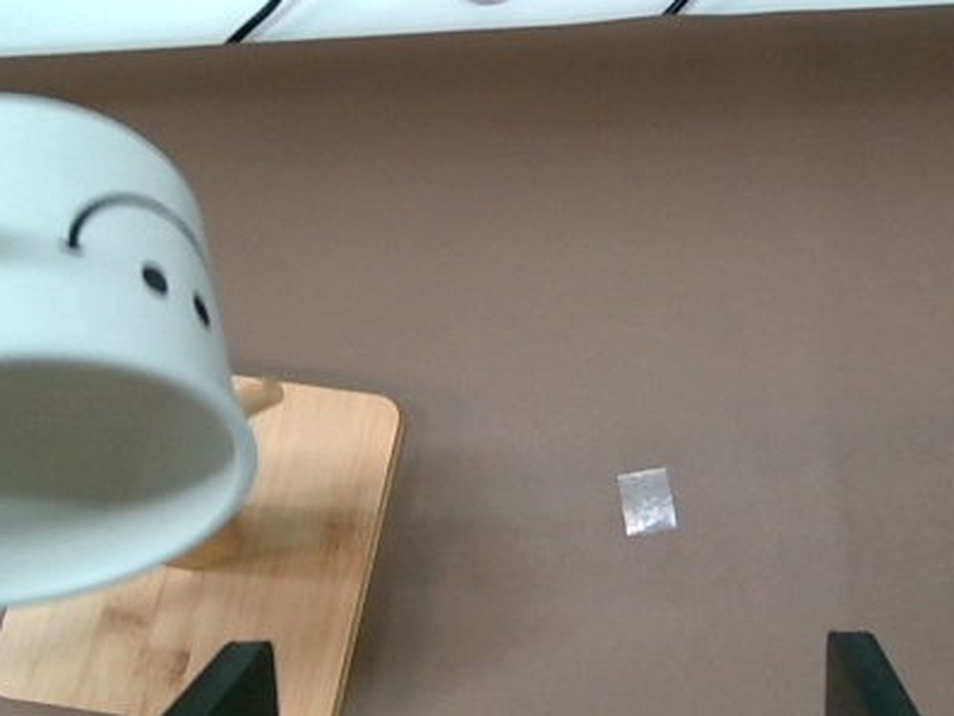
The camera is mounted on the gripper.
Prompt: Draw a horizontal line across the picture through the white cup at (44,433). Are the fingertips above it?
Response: No.

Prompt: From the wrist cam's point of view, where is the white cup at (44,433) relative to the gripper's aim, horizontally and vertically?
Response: 5.5 inches left / 0.9 inches up.

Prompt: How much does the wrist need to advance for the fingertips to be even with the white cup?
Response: 3.1 inches.

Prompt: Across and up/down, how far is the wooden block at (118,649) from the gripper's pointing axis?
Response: 8.5 inches left / 4.6 inches down.

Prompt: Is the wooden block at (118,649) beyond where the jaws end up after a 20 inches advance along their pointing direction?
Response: No.

